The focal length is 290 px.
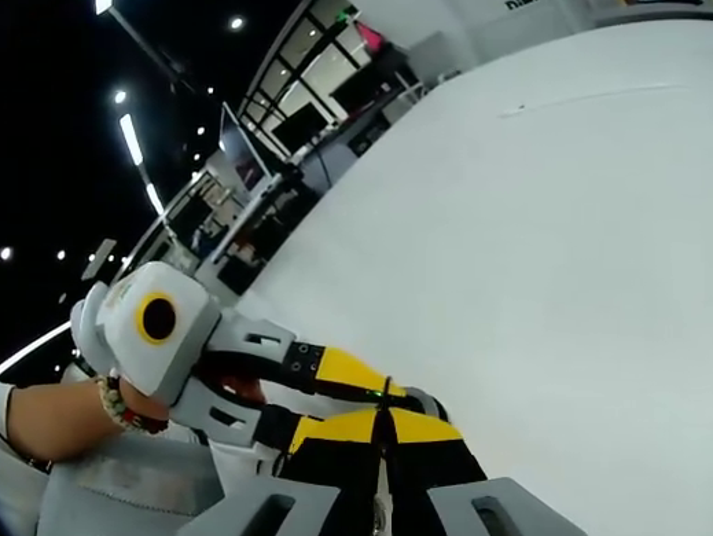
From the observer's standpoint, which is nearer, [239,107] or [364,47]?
[364,47]

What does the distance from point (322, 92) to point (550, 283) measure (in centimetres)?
442.7

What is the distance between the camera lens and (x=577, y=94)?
0.803ft

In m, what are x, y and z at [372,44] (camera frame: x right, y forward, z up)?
(0.087, 1.877, 1.842)

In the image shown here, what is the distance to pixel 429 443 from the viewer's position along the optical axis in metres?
0.072

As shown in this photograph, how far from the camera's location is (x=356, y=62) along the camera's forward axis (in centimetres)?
301.6

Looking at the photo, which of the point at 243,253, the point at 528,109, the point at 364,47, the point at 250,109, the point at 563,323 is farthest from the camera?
the point at 250,109

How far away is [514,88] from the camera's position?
0.396 meters

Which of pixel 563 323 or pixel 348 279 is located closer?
pixel 563 323

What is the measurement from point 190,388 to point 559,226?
0.844 feet

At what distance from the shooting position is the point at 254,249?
12.827ft

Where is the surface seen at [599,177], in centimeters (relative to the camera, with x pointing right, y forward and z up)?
(18.1, 15.4, 6.9)

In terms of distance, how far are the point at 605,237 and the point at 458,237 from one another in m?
0.123

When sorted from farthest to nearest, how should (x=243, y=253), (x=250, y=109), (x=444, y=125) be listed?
(x=250, y=109) → (x=243, y=253) → (x=444, y=125)

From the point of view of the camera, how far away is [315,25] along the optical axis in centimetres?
277.0

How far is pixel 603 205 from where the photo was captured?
5.46 inches

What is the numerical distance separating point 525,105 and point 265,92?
197.57 inches

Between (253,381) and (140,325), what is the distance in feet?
0.302

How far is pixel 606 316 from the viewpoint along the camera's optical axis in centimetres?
10.2

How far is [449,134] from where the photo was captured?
0.428 metres

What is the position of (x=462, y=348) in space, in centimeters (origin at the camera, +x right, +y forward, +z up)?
(6.1, 15.7, -4.7)

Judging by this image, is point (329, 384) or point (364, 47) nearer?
point (329, 384)

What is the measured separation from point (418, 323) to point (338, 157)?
2114 millimetres
